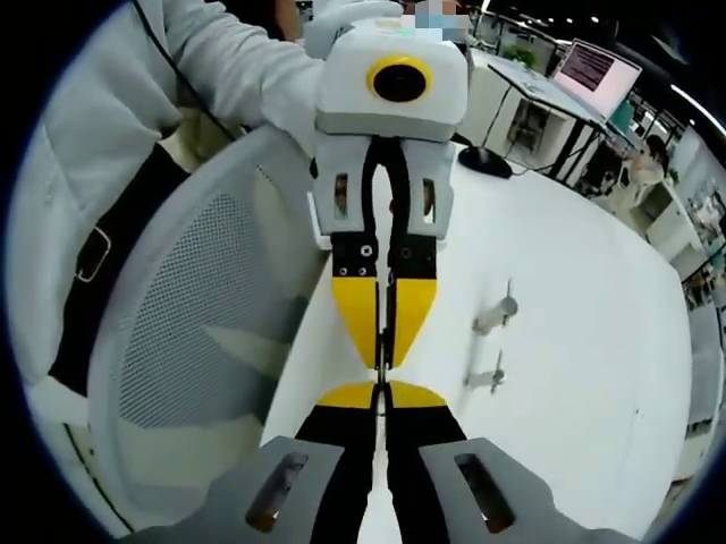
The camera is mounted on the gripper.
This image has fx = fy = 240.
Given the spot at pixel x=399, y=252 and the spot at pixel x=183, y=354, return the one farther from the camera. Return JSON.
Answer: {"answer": "spot at pixel x=183, y=354"}
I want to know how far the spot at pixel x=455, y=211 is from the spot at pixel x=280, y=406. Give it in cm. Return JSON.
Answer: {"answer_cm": 33.7}
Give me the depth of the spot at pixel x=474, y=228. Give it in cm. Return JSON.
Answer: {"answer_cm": 31.8}
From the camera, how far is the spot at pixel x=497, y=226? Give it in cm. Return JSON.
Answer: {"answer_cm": 32.3}
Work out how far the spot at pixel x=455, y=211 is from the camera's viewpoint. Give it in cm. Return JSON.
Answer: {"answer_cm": 33.2}
